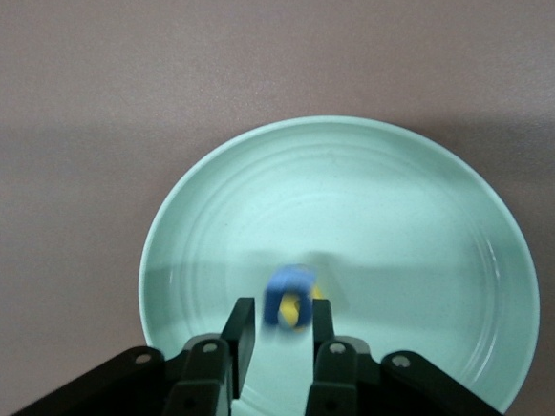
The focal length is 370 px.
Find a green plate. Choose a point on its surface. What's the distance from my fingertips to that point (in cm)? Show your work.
Where the fingertips would meet: at (282, 330), depth ≈ 16.4 cm
Green plate: at (418, 253), depth ≈ 19.7 cm
Forward = object depth - fingertip depth = 19.7 - 16.4 = 3.3 cm
Right of the fingertips ≈ 7.0 cm
Down from the fingertips ≈ -2.9 cm
Total distance = sqrt(forward^2 + right^2 + down^2) = sqrt(3.3^2 + 7.0^2 + (-2.9)^2) = 8.3 cm
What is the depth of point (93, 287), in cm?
22.8
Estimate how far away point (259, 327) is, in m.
0.214
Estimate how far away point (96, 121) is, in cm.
20.9
